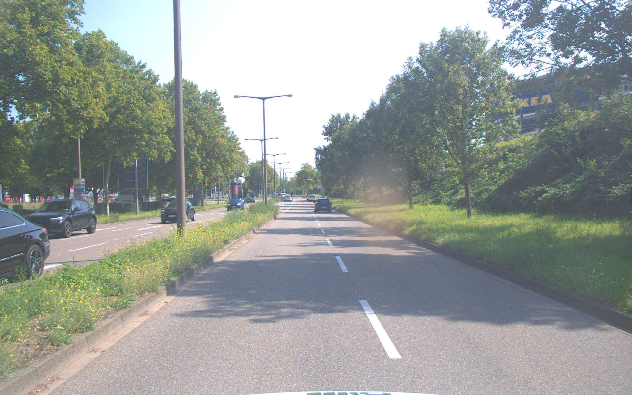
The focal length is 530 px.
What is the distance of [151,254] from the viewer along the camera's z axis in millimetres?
10893

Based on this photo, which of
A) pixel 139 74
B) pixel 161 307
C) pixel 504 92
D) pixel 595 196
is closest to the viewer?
pixel 161 307

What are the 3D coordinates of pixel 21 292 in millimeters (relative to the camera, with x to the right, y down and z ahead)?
(-3415, 1062, 6049)

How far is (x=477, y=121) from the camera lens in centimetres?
2417

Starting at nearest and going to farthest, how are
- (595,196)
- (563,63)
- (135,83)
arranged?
(563,63) → (595,196) → (135,83)

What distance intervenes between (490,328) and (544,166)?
24.5 meters

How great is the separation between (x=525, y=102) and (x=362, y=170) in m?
30.8

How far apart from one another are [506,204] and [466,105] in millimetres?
5758

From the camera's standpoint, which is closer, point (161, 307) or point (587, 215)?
point (161, 307)

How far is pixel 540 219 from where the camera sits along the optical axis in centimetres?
2108

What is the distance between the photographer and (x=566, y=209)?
22.2 metres

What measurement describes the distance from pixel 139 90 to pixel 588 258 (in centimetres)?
3535

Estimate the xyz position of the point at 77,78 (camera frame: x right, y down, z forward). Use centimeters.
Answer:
(-1161, -527, 2529)

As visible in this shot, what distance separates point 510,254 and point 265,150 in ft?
126

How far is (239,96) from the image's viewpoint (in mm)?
47782

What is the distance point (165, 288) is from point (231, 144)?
72.2 m

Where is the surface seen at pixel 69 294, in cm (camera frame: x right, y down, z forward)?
(-316, 120, 668)

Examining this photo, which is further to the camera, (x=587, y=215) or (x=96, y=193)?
(x=96, y=193)

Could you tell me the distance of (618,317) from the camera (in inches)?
262

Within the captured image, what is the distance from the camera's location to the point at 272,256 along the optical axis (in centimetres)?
1375

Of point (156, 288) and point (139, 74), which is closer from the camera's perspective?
point (156, 288)

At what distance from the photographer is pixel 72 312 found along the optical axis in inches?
220

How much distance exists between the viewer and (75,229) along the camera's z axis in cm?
2421
